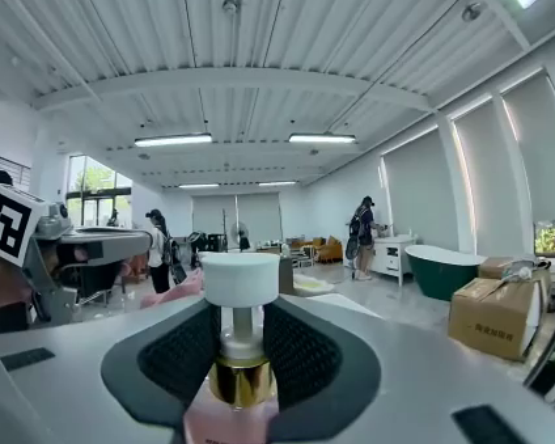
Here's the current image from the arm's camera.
Q: the depth at the point at (210, 216), in feet?
A: 19.1 ft
Q: Can you tell how far the point at (329, 210) is from the camera, in feet?
A: 20.5 ft
Q: Could you estimate how far the point at (355, 64) is from the camera, in feet?
A: 5.9 ft
